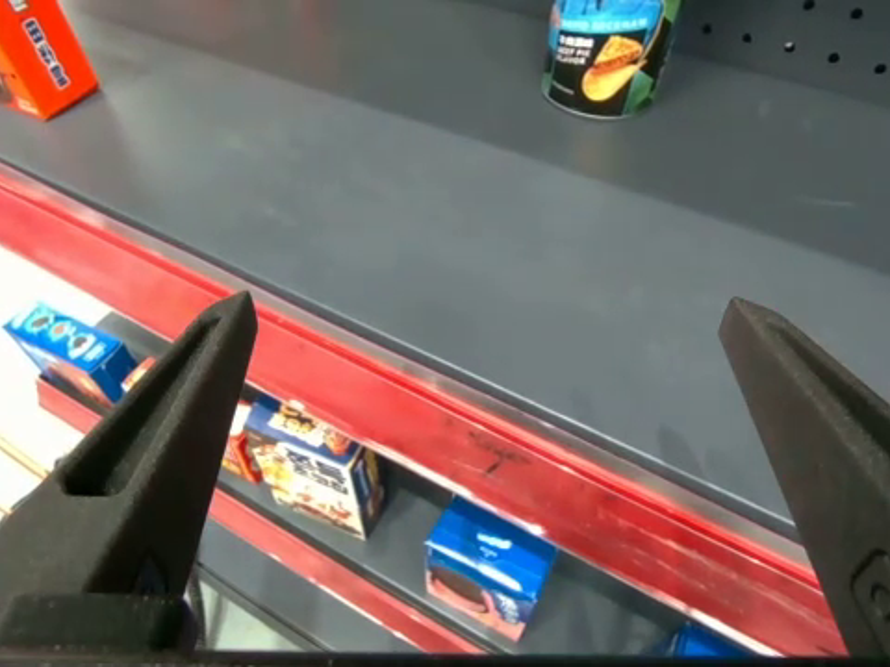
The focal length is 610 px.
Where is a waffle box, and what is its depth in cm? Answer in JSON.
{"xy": [317, 469], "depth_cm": 51.4}
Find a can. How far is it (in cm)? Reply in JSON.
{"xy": [610, 36], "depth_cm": 32.7}
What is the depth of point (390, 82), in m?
0.379
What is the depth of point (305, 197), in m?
0.313
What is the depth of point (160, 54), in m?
0.395
